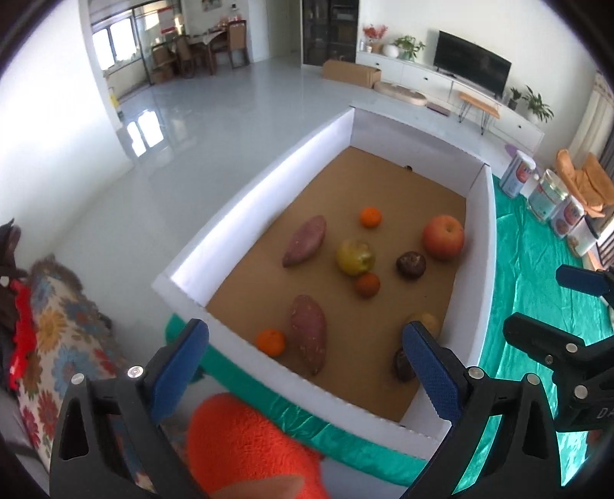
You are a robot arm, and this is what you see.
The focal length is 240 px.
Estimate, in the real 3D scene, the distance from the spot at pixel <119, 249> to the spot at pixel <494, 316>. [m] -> 1.504m.
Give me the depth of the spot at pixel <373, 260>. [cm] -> 29.2cm.
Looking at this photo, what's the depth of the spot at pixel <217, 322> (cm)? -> 16.7cm.
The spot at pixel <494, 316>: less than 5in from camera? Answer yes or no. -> No.
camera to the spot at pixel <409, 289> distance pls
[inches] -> 11.9in.
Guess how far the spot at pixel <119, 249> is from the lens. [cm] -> 100.9cm.
